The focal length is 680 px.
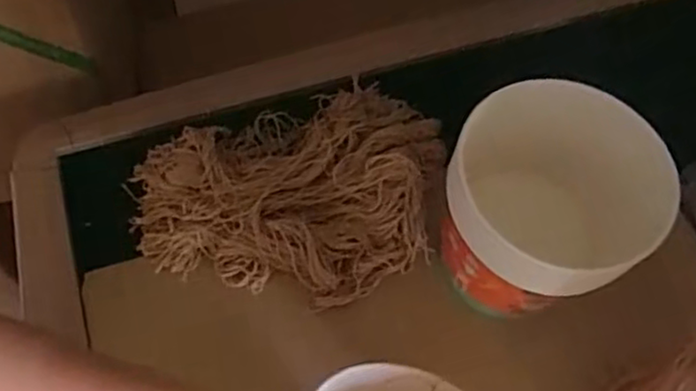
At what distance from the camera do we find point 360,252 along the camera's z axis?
25.42 inches

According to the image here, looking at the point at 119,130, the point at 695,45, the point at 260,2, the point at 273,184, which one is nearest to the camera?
the point at 273,184

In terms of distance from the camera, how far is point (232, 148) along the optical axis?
2.279ft

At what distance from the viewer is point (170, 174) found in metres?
0.648

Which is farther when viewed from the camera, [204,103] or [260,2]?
[260,2]

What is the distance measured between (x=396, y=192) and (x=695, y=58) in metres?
0.562

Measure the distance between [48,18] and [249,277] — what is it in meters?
0.341

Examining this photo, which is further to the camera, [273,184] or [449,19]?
[449,19]

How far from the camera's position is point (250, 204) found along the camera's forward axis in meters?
0.641

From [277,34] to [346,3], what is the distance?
135 mm

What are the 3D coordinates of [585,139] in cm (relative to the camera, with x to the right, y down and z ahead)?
(20.3, -5.0, 59.3)

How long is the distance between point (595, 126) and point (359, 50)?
0.943 feet

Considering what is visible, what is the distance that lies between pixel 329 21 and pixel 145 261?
2.229 ft

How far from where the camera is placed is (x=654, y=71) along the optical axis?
3.232 ft

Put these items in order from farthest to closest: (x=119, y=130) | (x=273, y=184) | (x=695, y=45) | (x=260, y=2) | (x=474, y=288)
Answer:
(x=260, y=2) → (x=695, y=45) → (x=119, y=130) → (x=273, y=184) → (x=474, y=288)

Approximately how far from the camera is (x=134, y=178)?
0.694 metres

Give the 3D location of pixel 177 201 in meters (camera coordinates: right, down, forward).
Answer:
(-0.167, 0.006, 0.653)

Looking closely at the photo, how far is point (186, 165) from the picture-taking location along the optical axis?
64.5cm

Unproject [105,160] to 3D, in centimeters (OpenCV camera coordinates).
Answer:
(-26.1, -3.8, 71.4)

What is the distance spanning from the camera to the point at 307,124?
0.717 meters

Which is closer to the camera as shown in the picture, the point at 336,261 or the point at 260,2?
the point at 336,261

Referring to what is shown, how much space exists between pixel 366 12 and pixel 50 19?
605 mm

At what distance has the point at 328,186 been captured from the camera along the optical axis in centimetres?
66.0
